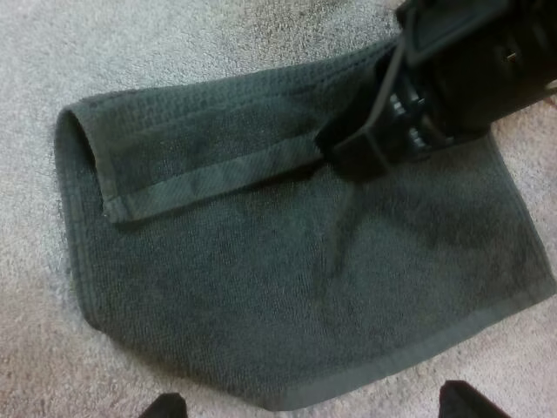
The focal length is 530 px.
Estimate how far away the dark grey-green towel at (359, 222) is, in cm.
29.8
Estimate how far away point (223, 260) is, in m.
0.272
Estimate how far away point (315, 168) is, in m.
0.293
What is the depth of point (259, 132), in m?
0.280
